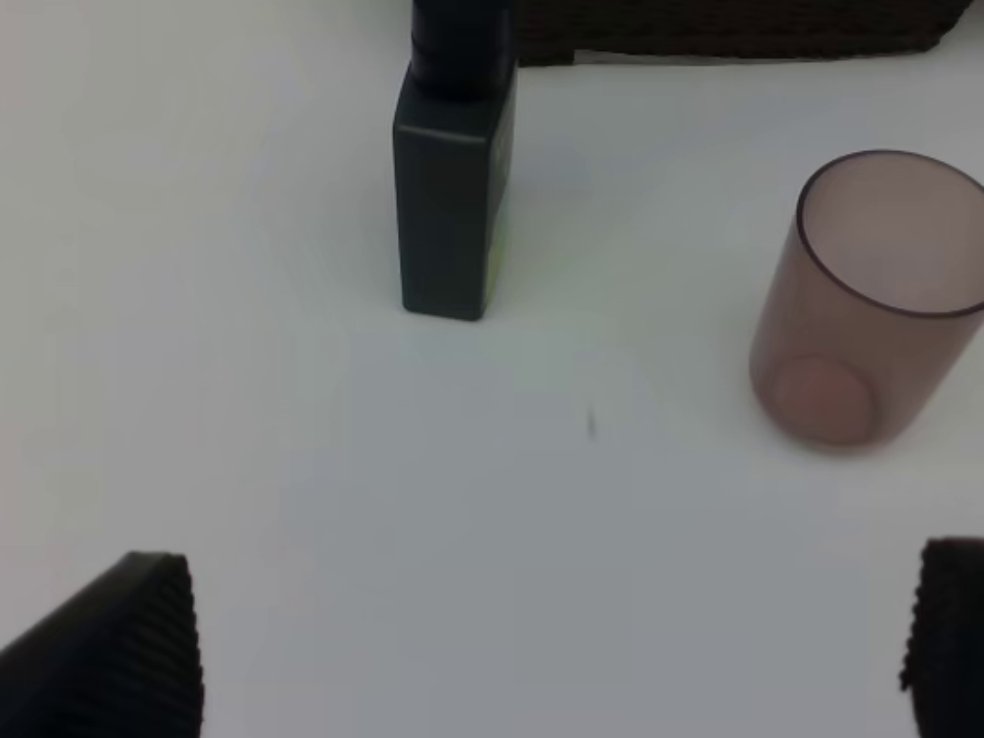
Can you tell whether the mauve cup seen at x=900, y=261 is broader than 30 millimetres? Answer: Yes.
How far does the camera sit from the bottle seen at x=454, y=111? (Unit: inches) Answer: 14.5
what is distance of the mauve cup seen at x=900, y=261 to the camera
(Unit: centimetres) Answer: 39.9
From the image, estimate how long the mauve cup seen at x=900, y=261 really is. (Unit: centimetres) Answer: 10.7
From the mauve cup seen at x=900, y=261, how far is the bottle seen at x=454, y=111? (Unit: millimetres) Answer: 167
